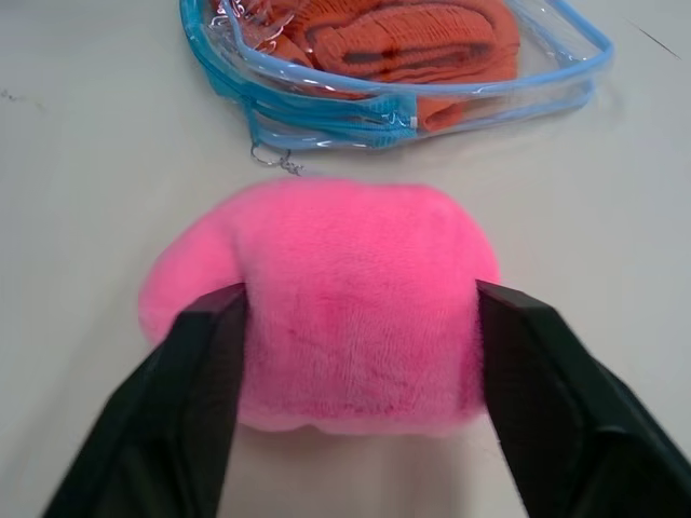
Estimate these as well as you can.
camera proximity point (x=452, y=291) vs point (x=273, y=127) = point (x=452, y=291)
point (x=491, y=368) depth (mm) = 85
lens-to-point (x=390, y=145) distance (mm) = 185
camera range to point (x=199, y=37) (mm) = 199
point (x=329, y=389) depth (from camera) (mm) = 90
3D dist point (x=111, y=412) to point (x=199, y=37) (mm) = 188
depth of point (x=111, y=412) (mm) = 64
